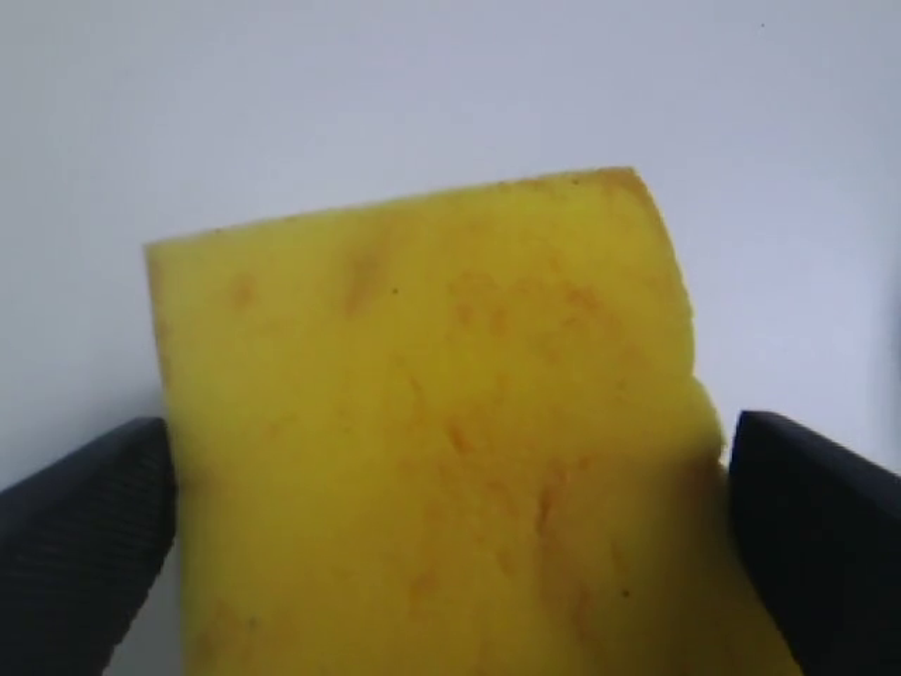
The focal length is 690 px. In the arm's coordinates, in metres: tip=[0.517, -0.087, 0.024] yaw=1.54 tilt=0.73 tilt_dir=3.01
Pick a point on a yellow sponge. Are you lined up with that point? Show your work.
Yellow sponge: at (438, 424)
Where the gripper would land, going straight down: (457, 491)
Offset right in the picture ≈ -0.003 m
Offset up in the picture ≈ 0.011 m
Picture right, in the arm's axes = (cos(yaw), sin(yaw)) = (cos(1.54), sin(1.54)) = (0.031, 1.000)
Picture up, in the arm's axes = (-sin(yaw), cos(yaw)) = (-1.000, 0.031)
Move = offset right * picture right + offset up * picture up = -0.003 * (0.031, 1.000) + 0.011 * (-1.000, 0.031) = (-0.011, -0.003) m
New position = tip + move = (0.517, -0.087) + (-0.011, -0.003) = (0.506, -0.090) m
Distance to move = sqrt((-0.011)^2 + (-0.003)^2) = 0.011 m
Lined up (within 0.02 m)? 0.011 < 0.02, so yes
